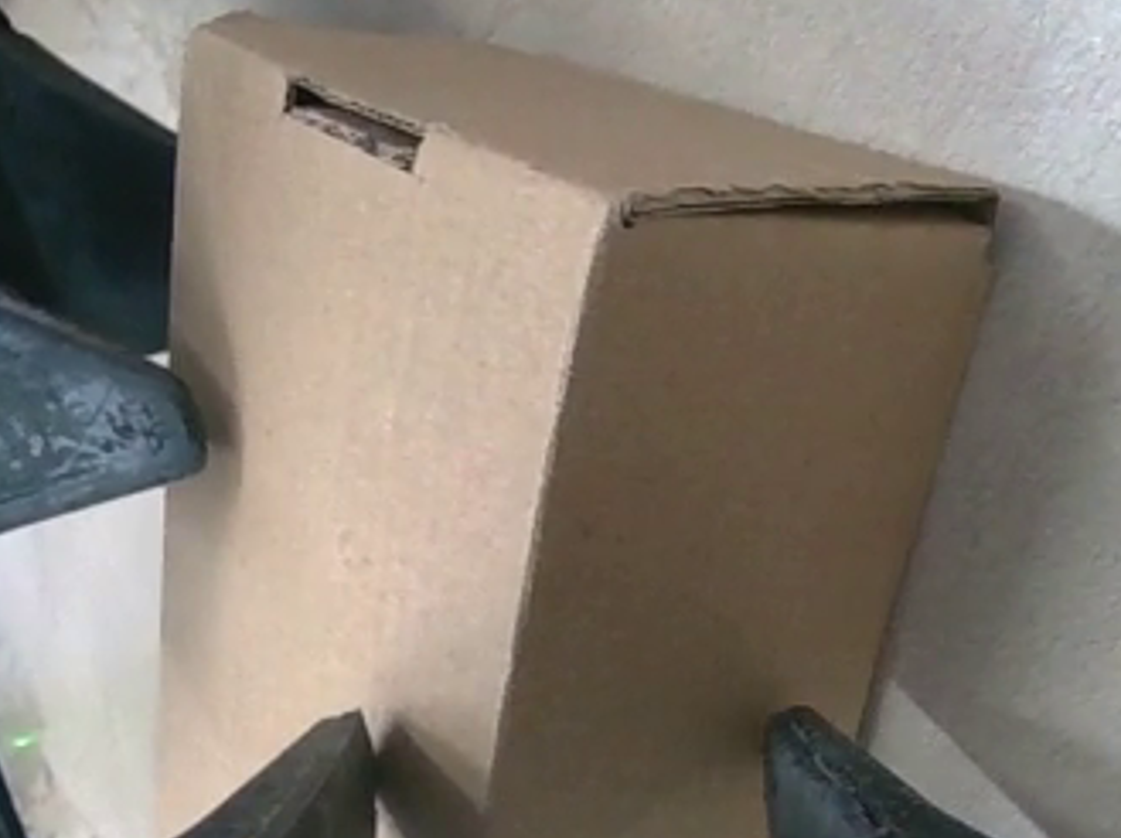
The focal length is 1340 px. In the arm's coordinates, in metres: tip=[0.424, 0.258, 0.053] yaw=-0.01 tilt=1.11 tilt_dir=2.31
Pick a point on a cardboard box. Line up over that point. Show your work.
Cardboard box: pixel (574, 362)
Spot straight below the gripper: (567, 729)
Error right in the picture: about 0.026 m
Error up in the picture: about 0.040 m
Picture right, in the arm's axes = (cos(yaw), sin(yaw)) = (cos(-0.01), sin(-0.01)) = (1.000, -0.010)
Picture up, in the arm's axes = (-sin(yaw), cos(yaw)) = (0.010, 1.000)
Move = error right * picture right + error up * picture up = 0.026 * (1.000, -0.010) + 0.040 * (0.010, 1.000) = (0.026, 0.040) m
New position = tip + move = (0.424, 0.258) + (0.026, 0.040) = (0.450, 0.298) m
Length of the move = sqrt(0.026^2 + 0.040^2) = 0.048 m
Already lined up (within 0.02 m)? 0.048 >= 0.02, so no
